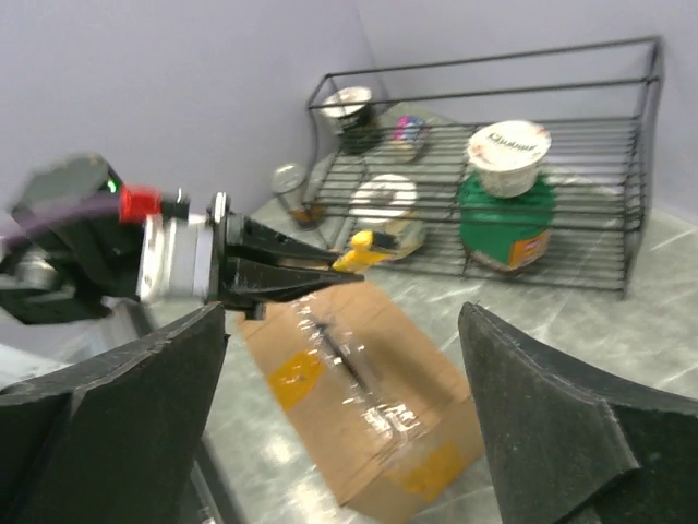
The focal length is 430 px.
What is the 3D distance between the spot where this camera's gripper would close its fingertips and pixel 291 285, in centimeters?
18.5

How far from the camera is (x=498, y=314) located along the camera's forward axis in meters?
0.602

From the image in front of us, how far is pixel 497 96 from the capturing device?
2.392 feet

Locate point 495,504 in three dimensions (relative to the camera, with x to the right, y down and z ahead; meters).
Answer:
(0.154, 0.272, 0.472)

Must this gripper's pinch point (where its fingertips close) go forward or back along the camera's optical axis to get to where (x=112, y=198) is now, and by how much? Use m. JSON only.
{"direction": "forward", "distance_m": 0.089}

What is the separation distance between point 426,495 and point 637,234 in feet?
1.490

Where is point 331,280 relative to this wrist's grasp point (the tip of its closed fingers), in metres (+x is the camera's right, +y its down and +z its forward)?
(-0.016, -0.002, 0.198)

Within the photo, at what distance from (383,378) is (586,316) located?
32.1 cm

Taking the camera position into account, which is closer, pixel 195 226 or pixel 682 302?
pixel 195 226

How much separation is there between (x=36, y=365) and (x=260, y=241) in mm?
408

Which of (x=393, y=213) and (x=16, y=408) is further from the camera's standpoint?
(x=393, y=213)

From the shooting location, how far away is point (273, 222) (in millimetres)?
873

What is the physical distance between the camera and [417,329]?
1.410 ft

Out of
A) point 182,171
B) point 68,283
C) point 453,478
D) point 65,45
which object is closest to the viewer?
point 68,283

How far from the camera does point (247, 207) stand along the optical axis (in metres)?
0.929

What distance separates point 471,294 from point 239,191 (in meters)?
0.531

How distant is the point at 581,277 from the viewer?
23.36 inches

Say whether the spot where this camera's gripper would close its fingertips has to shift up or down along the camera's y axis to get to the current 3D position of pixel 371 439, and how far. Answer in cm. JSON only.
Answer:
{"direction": "down", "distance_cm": 13.9}

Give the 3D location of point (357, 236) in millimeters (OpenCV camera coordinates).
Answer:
(0, -14, 260)

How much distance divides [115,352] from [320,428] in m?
0.329

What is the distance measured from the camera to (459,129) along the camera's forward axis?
85.7cm

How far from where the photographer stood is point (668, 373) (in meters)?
0.493

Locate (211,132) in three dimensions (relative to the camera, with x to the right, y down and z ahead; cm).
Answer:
(-27.5, -23.9, 80.3)

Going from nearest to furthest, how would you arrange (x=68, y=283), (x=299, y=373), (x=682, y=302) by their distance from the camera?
(x=68, y=283) < (x=299, y=373) < (x=682, y=302)

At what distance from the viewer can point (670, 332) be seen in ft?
1.702

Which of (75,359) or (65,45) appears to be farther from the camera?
(75,359)

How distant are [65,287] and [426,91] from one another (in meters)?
0.769
